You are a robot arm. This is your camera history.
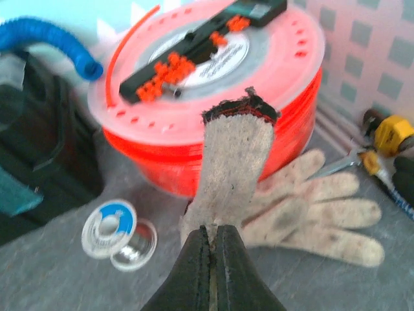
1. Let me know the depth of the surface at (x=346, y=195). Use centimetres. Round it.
29 cm
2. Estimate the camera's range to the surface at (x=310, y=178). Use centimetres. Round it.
31 cm
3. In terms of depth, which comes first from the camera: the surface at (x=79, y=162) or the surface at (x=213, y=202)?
the surface at (x=213, y=202)
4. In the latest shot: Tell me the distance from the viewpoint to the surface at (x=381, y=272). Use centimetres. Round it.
24 cm
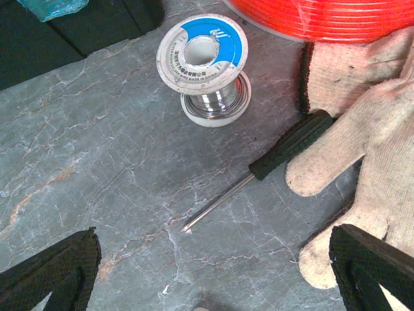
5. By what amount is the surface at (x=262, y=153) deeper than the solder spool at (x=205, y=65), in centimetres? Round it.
4 cm
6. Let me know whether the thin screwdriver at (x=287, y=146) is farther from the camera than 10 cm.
yep
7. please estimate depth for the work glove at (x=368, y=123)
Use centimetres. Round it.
18 cm
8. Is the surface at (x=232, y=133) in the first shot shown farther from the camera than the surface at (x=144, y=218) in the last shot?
nope
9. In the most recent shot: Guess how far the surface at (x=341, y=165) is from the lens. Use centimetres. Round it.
19 cm
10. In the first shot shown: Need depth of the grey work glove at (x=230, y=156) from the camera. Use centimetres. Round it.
11 cm
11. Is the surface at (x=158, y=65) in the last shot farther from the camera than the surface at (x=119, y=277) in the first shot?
nope
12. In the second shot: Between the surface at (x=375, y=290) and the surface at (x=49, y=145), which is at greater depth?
the surface at (x=49, y=145)
